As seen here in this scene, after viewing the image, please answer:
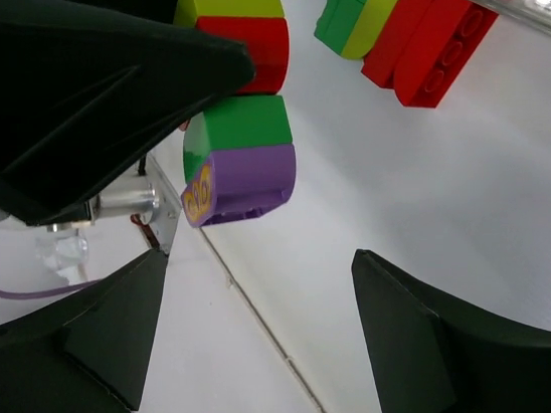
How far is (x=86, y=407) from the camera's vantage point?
0.082 meters

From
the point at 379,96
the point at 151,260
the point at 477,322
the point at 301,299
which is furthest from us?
the point at 301,299

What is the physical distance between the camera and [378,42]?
0.220 meters

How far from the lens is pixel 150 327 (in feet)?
0.422

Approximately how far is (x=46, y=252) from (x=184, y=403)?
0.547m

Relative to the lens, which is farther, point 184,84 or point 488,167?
point 488,167

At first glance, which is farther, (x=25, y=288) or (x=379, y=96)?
(x=25, y=288)

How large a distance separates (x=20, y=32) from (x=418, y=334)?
0.113m

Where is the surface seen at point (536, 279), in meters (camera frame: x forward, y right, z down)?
(0.203, 0.133, 0.037)

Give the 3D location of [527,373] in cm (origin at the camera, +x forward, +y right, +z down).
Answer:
(5.4, 3.4, 2.2)

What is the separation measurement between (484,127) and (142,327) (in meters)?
0.195

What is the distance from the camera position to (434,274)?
0.807ft

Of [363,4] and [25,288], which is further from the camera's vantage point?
[25,288]

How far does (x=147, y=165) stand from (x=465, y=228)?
0.439 m

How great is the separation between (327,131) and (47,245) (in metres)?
0.827

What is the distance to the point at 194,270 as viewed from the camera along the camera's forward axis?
48.8cm

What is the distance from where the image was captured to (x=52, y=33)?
9.1 cm

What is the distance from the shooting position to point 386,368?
0.370ft

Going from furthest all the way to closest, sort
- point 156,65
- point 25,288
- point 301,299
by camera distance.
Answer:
point 25,288 → point 301,299 → point 156,65

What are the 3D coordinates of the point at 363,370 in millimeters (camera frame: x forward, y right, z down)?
(302, 67, 124)

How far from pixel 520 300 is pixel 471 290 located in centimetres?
2.5

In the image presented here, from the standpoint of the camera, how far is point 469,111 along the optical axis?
0.217 metres

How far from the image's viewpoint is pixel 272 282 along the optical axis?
14.78 inches
